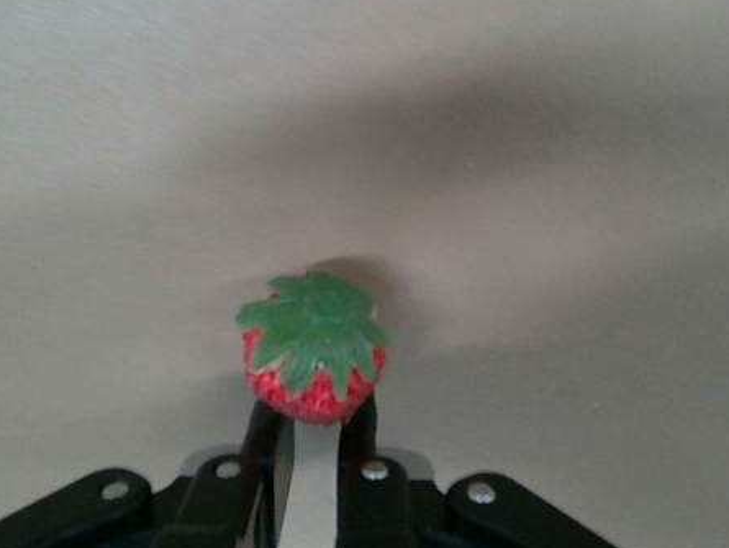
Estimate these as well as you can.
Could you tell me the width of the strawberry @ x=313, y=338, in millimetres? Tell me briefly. 33mm or so.
